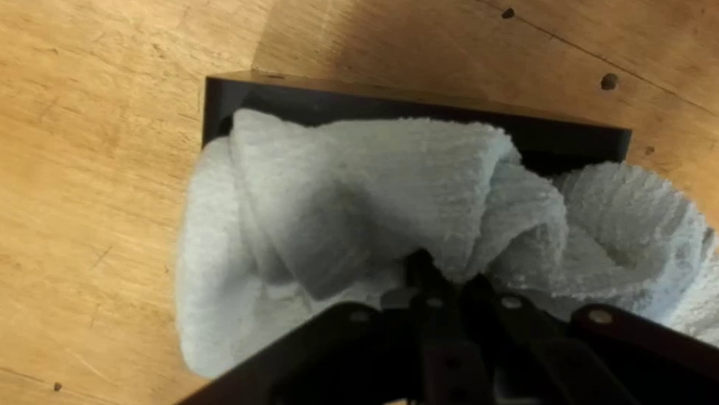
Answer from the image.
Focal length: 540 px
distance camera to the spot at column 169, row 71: 11 inches.
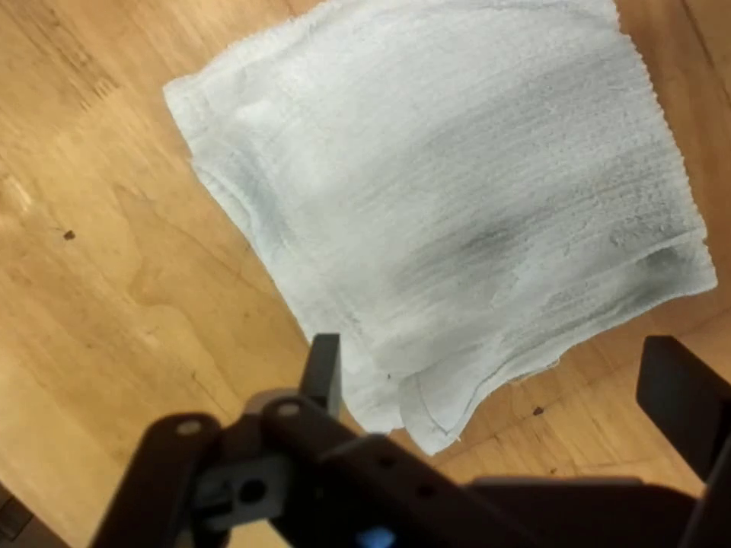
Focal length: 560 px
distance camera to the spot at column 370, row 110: 10 inches.
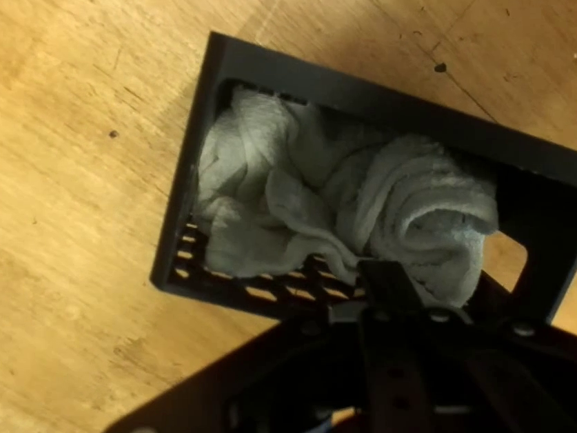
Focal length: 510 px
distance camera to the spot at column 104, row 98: 10 inches.
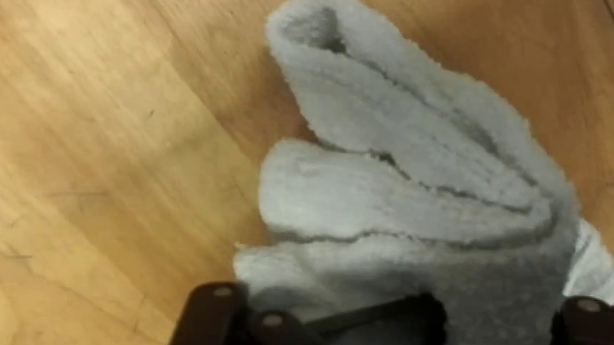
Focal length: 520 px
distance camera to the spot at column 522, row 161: 5 inches.
